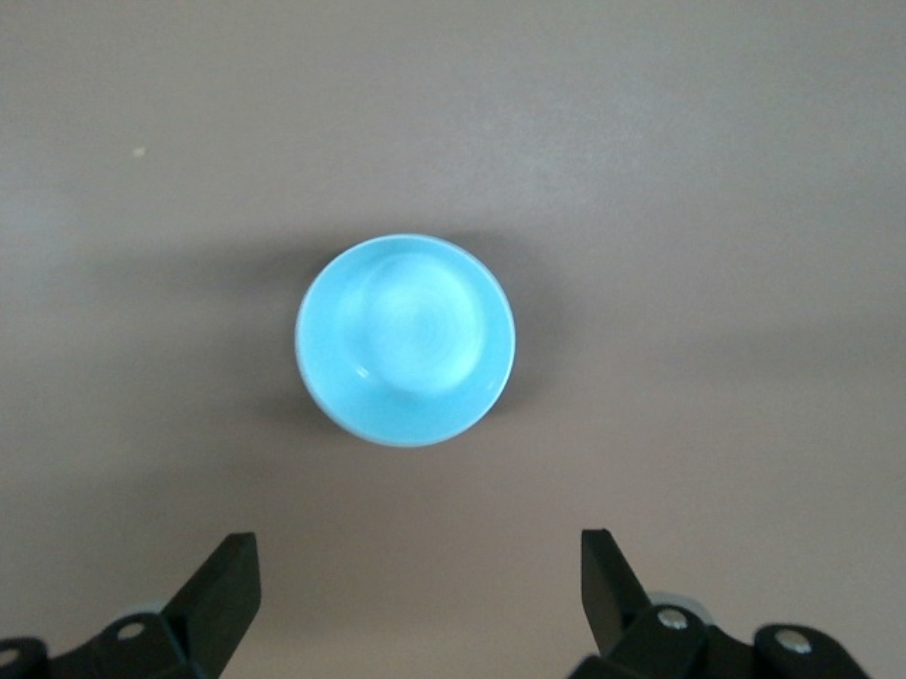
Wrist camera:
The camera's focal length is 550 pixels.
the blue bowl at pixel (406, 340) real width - 0.126 meters
